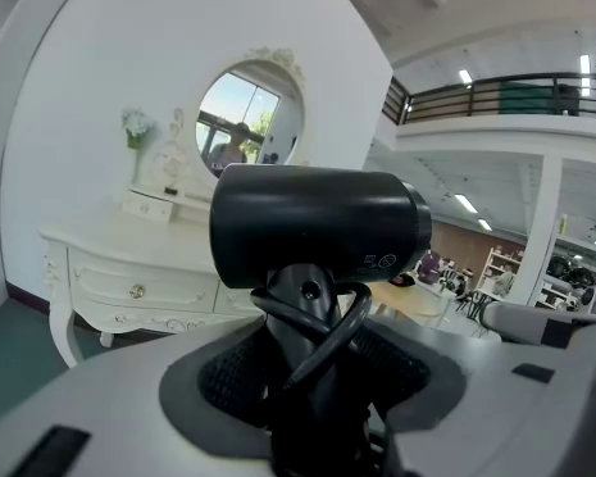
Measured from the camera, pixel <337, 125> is 910 mm away.
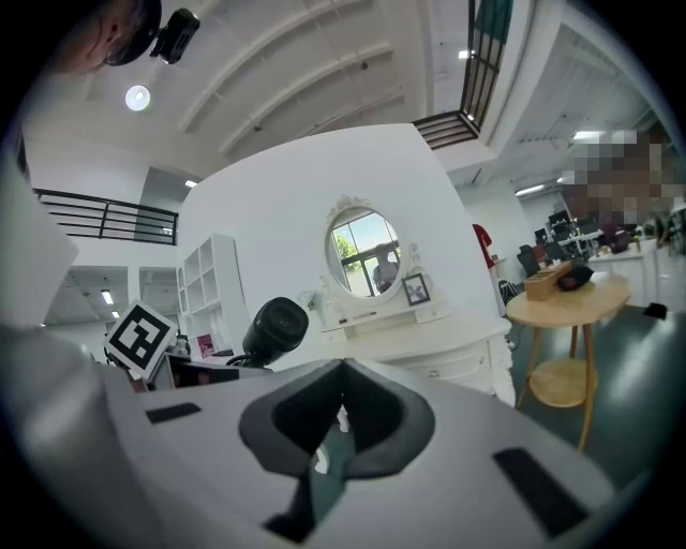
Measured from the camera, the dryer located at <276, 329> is 174 mm away.
